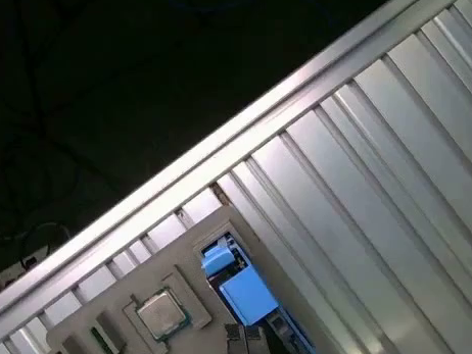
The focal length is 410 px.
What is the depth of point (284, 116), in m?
0.37
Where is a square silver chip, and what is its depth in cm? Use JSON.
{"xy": [161, 314], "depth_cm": 35.0}
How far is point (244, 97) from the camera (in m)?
1.22
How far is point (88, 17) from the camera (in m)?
1.21
